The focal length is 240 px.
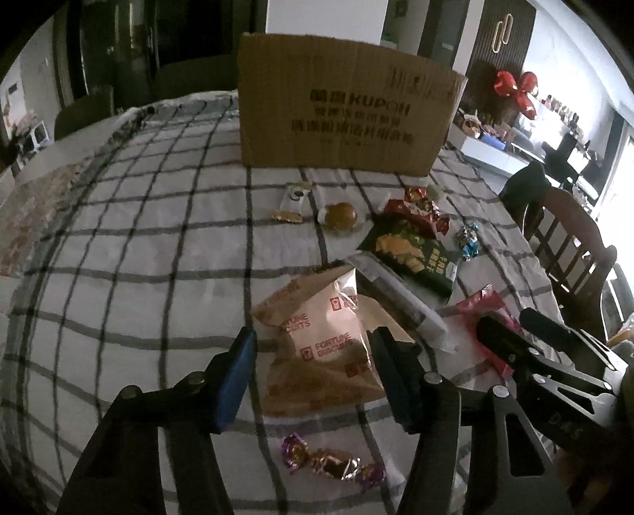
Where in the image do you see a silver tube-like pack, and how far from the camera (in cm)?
[400,297], 15.9 cm

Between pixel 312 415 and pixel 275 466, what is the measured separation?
0.039 meters

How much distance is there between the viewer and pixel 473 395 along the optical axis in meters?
0.065

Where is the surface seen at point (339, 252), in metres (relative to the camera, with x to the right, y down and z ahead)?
(0.021, -0.013, 0.196)

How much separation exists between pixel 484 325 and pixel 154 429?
7.09 inches

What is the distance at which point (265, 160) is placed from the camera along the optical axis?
0.810ft

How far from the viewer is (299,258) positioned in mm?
188

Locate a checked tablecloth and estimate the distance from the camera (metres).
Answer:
[139,246], 0.178 metres

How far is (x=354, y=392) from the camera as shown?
11.8 centimetres

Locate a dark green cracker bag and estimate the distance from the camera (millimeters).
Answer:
(412,254), 188 millimeters

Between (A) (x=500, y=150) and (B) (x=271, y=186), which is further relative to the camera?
(A) (x=500, y=150)

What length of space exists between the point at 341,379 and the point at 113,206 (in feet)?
0.960

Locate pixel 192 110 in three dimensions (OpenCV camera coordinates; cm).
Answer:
(-25.7, -33.7, 38.8)

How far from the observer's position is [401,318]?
15.5 cm

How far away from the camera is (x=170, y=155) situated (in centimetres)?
26.8

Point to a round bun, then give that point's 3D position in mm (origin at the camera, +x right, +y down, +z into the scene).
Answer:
(341,214), at (23, -47, 205)

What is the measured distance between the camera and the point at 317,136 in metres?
0.227

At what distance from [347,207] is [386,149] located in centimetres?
10.5

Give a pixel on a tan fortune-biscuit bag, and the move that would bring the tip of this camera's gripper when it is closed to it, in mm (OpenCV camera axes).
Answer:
[321, 337], offset (4, -1, -13)

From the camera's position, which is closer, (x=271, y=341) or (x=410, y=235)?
(x=271, y=341)

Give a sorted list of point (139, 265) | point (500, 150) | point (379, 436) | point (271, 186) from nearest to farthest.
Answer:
point (379, 436)
point (139, 265)
point (271, 186)
point (500, 150)

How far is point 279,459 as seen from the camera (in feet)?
0.344

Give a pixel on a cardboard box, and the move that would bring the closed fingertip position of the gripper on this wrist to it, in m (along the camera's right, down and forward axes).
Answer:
[345,107], offset (0.031, -0.194, 0.070)
